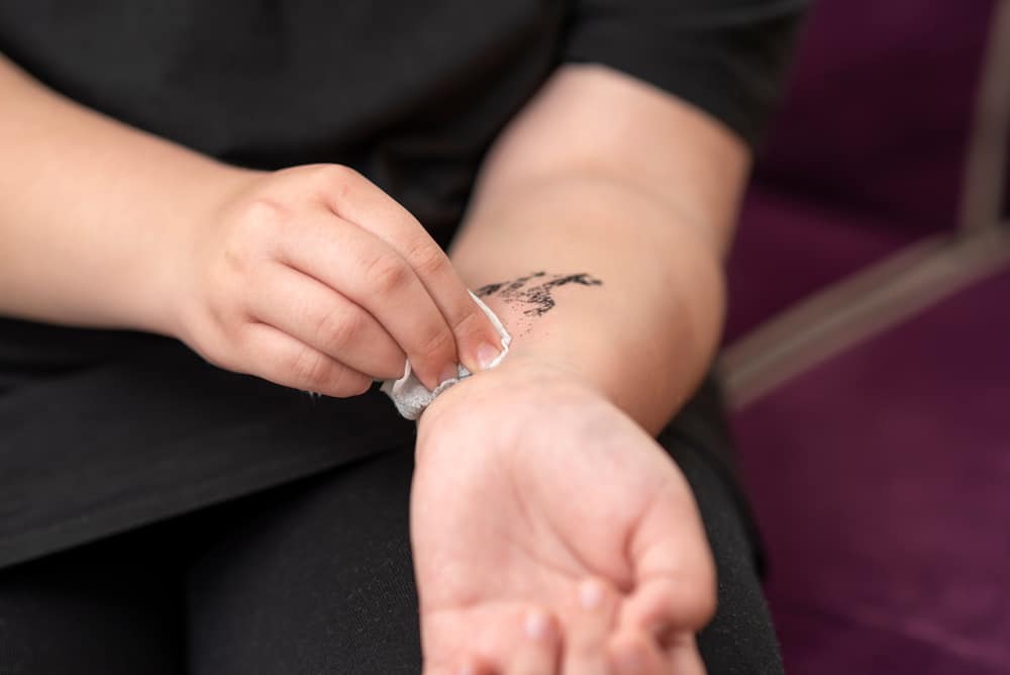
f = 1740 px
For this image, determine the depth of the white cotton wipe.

0.513 m

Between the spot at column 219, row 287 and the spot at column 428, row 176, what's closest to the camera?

The spot at column 219, row 287

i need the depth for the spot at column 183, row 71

0.601 m

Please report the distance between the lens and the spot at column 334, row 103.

0.614 m

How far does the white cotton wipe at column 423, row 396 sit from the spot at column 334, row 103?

0.147 m

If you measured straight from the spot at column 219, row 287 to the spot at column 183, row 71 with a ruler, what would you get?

0.123 m

